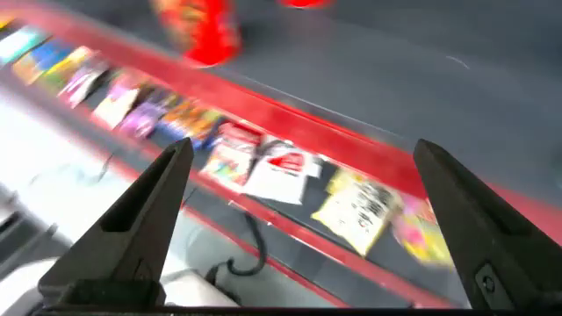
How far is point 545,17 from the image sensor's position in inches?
12.47

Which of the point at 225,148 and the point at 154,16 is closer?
the point at 154,16

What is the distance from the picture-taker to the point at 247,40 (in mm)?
337

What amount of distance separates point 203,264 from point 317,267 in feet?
1.383

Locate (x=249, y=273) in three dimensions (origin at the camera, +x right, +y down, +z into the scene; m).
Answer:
(-0.105, 0.405, 1.028)

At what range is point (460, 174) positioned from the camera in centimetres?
10.2

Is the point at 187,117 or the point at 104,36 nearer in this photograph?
the point at 104,36

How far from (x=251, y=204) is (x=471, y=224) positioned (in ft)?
2.045

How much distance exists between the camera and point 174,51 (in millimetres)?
345

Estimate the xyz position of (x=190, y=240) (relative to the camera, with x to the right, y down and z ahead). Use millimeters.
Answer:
(-341, 313, 1121)

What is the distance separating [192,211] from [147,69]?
822 millimetres

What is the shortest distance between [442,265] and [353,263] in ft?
0.563

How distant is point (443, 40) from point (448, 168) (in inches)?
10.63

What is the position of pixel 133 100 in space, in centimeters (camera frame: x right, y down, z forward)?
(-43.4, -17.3, 86.1)

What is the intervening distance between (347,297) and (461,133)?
803 millimetres

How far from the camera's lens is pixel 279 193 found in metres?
0.675

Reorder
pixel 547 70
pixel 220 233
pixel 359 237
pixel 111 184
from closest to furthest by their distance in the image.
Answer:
1. pixel 547 70
2. pixel 359 237
3. pixel 220 233
4. pixel 111 184

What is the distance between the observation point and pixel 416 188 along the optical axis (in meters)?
0.248

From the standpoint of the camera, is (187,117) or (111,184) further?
(111,184)

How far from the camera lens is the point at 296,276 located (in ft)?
3.155

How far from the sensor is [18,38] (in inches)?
41.03

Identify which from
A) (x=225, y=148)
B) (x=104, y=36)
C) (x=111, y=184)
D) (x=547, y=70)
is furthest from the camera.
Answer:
(x=111, y=184)

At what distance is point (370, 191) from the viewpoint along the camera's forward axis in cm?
64.0
